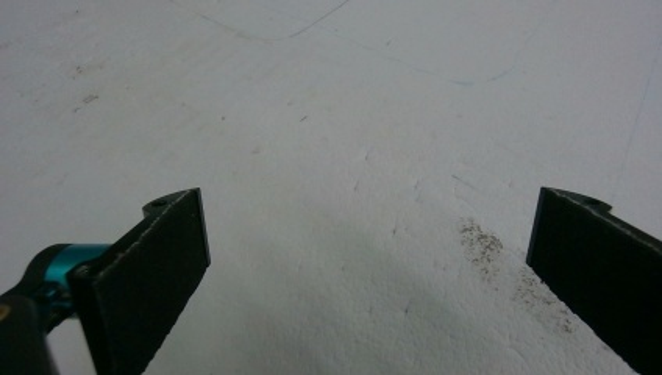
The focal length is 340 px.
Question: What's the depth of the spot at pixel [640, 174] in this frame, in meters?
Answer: Its depth is about 0.164 m.

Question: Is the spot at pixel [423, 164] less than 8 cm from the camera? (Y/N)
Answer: N

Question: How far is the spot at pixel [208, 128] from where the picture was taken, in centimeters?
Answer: 18.3 cm or so.

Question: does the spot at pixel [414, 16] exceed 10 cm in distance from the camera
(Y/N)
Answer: Y

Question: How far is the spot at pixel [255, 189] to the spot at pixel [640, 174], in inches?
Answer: I'd say 7.4 in.

